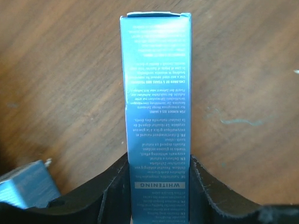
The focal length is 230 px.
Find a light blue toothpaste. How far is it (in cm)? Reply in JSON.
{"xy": [155, 89], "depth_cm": 11.2}
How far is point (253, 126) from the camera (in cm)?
18.0
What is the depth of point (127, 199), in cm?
11.1
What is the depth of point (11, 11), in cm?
16.8
